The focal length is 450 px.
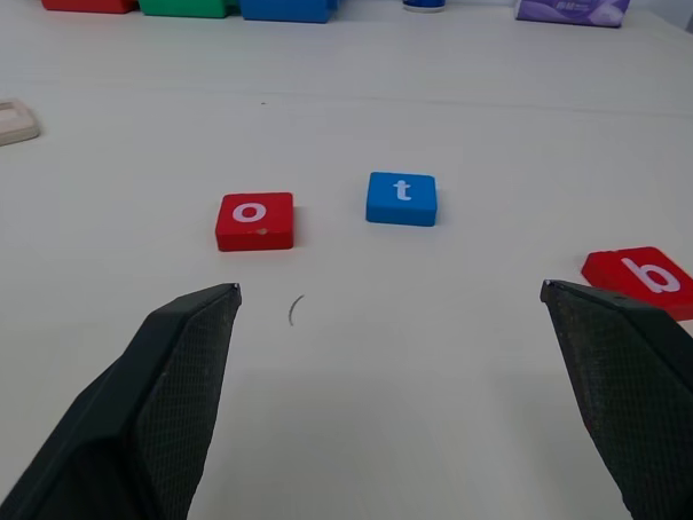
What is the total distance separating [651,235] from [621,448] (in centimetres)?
15.5

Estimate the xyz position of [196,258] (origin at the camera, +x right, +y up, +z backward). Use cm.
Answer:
(-5.8, 0.1, -17.6)

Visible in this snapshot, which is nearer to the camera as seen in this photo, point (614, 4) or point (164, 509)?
point (164, 509)

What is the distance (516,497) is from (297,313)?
0.273 feet

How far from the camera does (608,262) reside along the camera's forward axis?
0.561 feet

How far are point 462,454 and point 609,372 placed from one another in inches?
2.07

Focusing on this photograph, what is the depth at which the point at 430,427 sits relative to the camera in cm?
12.3

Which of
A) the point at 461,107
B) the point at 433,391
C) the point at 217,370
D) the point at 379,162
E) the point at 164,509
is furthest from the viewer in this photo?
the point at 461,107

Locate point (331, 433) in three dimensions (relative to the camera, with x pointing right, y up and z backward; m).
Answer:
(-0.004, -0.045, -0.117)

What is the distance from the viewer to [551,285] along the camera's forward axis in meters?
0.101

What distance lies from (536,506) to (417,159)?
17.4cm

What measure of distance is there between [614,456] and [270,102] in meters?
0.275

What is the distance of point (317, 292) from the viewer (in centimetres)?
16.3

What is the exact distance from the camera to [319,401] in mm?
122

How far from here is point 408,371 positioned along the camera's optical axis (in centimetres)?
13.6

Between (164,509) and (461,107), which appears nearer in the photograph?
(164,509)

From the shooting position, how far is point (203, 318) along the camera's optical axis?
80 mm

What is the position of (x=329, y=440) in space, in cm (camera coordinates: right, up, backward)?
(-0.4, -4.6, -11.5)

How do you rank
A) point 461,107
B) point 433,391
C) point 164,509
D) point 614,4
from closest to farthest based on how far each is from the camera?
point 164,509
point 433,391
point 461,107
point 614,4

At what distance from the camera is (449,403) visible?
0.420ft

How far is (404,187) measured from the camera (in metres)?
0.206

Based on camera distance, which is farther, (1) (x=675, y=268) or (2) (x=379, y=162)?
(2) (x=379, y=162)
